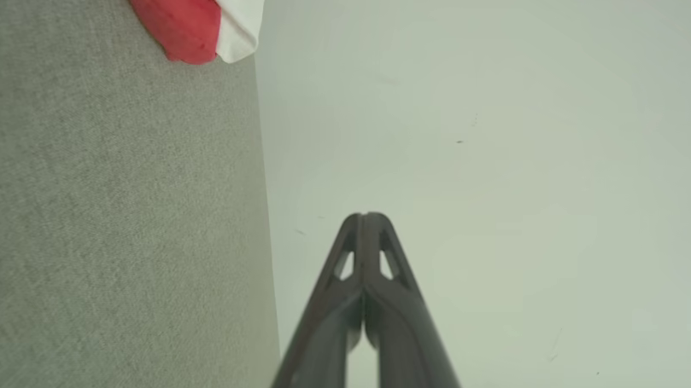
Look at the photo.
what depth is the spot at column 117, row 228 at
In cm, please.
17.3 cm
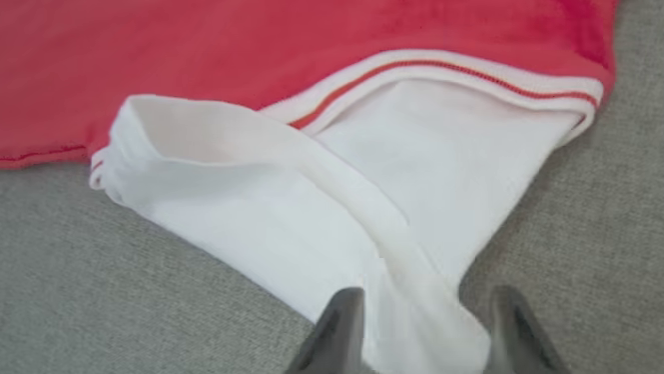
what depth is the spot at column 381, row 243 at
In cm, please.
13.3 cm
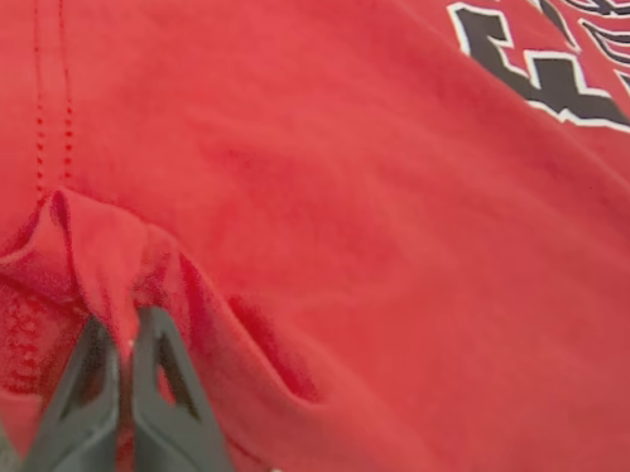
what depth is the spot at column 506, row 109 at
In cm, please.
19.0 cm
